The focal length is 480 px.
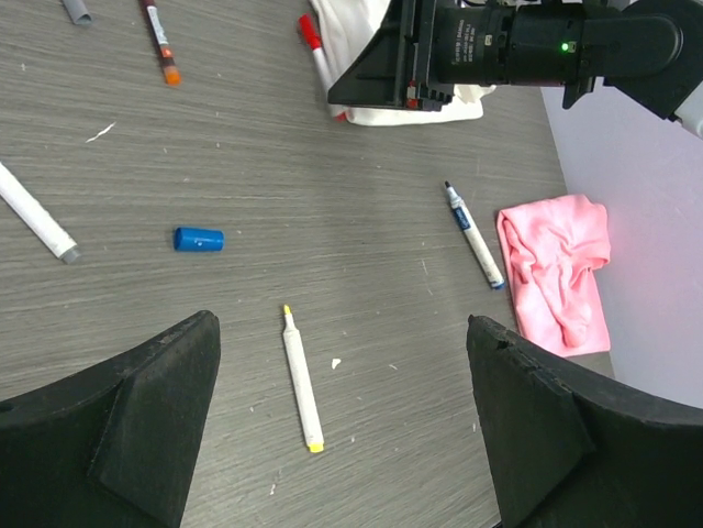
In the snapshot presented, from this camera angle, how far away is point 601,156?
0.74 m

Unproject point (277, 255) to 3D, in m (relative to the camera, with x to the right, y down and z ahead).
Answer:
(-0.059, -0.007, 0.379)

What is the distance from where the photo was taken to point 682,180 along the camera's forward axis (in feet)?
2.18

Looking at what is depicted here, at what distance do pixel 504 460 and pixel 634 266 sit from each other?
721 mm

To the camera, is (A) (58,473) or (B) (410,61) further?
(B) (410,61)

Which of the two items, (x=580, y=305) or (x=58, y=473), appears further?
(x=580, y=305)

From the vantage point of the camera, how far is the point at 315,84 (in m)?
0.45

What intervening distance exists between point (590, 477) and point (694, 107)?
11.57 inches

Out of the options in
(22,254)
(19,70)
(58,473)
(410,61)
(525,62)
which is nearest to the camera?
(58,473)

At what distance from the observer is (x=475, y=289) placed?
535mm

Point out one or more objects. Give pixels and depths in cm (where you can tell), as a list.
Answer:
- yellow-tipped pen (301, 377): 36.0 cm
- dark red pen (159, 37): 34.8 cm
- light-blue-tipped pen (7, 184): 26.7 cm
- blue pen (472, 233): 53.9 cm
- grey cap (76, 10)
- loose blue cap (199, 239): 32.6 cm

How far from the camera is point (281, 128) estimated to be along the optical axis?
0.41 metres

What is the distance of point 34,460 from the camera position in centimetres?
6.2

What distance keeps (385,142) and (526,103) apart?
0.35 meters

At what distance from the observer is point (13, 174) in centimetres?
27.7

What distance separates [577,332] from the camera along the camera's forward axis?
0.62 metres

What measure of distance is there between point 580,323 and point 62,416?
666 mm

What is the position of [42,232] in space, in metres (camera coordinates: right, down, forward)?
(-0.180, -0.018, 0.274)
